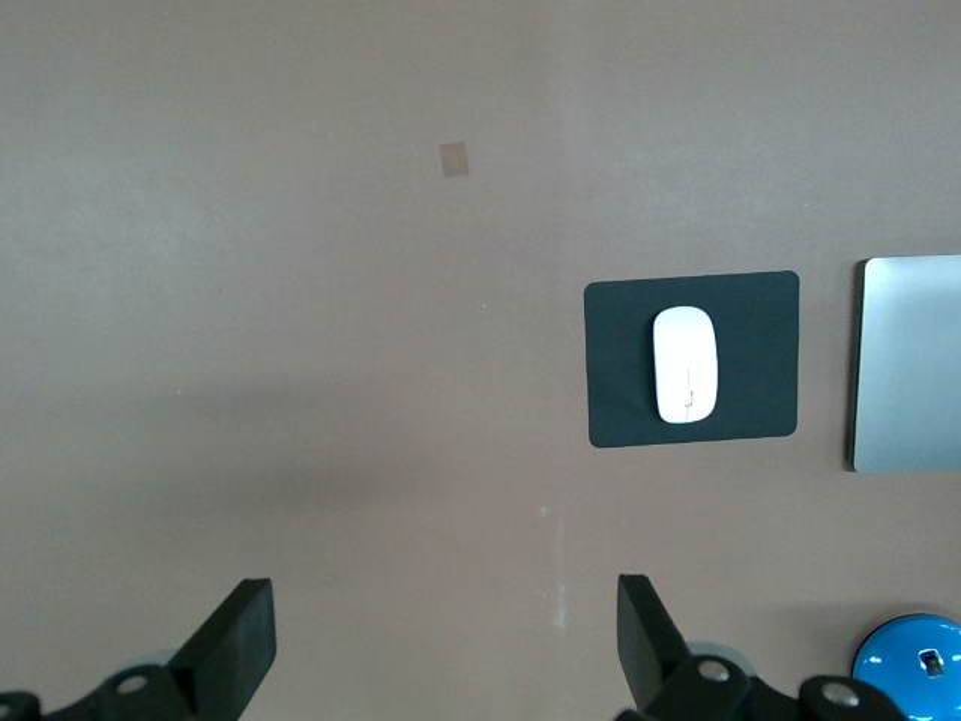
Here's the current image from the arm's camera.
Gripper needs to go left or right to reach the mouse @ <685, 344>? Pretty sure it's right.
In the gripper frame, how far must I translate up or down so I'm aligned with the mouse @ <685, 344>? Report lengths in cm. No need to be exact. Estimate: 5 centimetres up.
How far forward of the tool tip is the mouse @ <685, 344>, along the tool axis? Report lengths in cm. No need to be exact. Around 39 centimetres forward.
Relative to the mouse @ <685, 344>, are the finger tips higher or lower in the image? In the image, the finger tips appear lower than the mouse @ <685, 344>.
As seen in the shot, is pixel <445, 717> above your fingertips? No.
